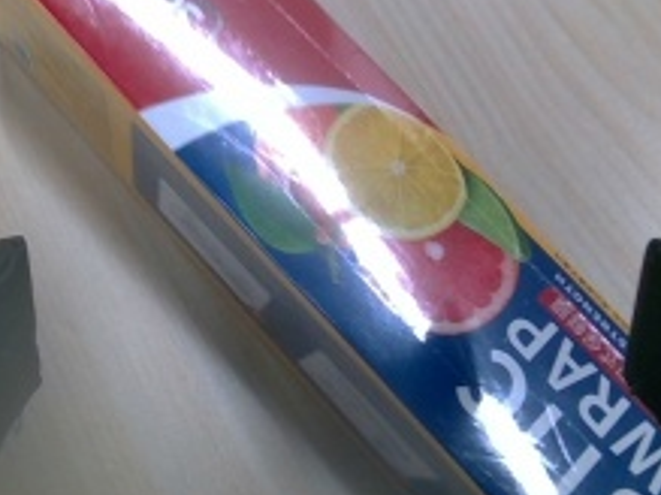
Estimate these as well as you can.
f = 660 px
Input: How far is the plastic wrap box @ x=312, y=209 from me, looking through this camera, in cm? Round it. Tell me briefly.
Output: It's 13 centimetres away.
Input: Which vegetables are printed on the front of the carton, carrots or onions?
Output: Neither; it shows citrus fruit slices.
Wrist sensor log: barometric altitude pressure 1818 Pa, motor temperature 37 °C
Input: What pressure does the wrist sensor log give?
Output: 1818 Pa
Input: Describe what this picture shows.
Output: A long, shiny box of plastic wrap printed with fruit lies diagonally on a pale wood-grain surface, with dark gripper fingers at the left and right edges.
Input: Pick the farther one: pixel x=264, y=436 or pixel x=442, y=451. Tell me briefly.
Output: Pixel x=264, y=436, it's more distant.
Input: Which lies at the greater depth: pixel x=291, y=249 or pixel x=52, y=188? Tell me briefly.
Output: Pixel x=52, y=188 is more distant.
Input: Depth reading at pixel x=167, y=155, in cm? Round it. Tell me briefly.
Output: 13 centimetres.
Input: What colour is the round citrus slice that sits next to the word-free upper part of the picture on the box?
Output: The upper citrus slice is yellow.
